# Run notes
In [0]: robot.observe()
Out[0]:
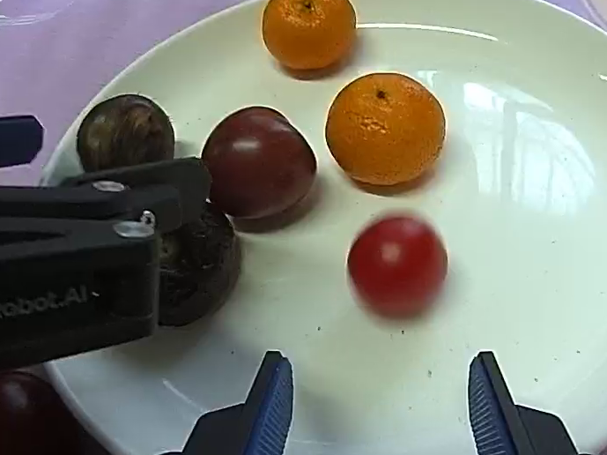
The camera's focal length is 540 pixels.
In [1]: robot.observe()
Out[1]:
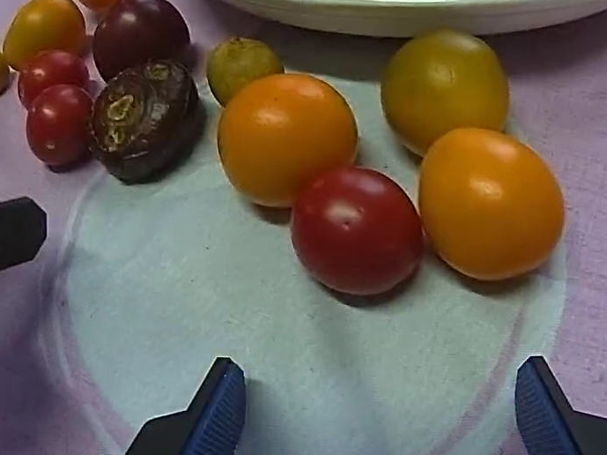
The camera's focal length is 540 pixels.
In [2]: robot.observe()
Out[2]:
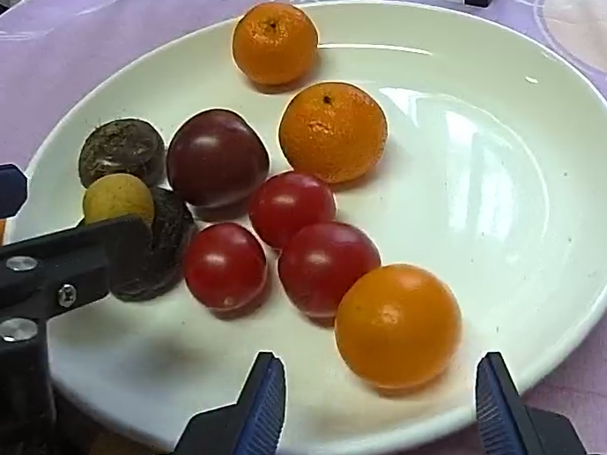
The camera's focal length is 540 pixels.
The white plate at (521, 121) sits 24cm from the camera.
